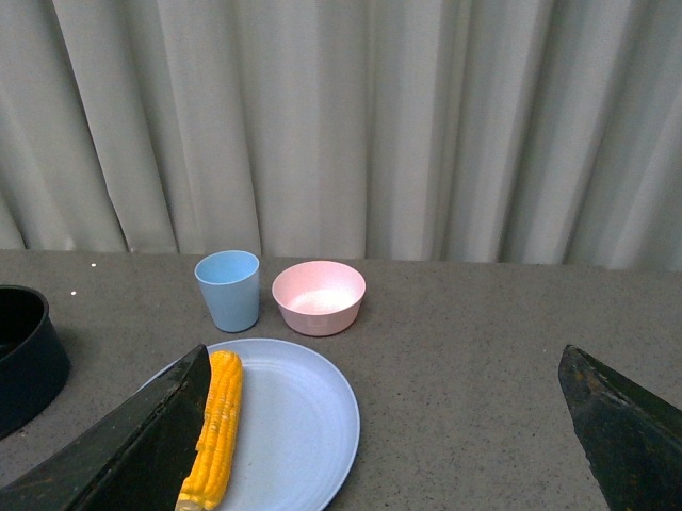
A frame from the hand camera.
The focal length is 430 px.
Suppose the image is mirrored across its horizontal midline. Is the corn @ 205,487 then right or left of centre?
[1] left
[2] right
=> [1]
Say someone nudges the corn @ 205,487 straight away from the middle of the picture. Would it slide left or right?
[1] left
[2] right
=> [1]
